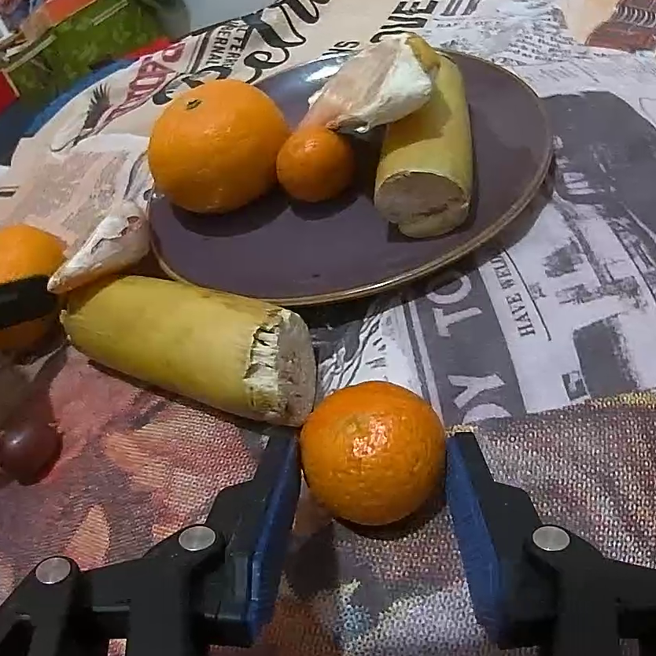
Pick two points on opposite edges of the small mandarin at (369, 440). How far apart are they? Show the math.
Physical size: about 3.5 cm
Edge pixels: (351, 386), (398, 522)
Apparent size = sqrt((398 - 351)^2 + (522 - 386)^2) = 144 px
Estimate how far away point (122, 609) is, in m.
0.06
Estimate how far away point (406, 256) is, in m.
0.18
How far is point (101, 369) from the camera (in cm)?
17.6
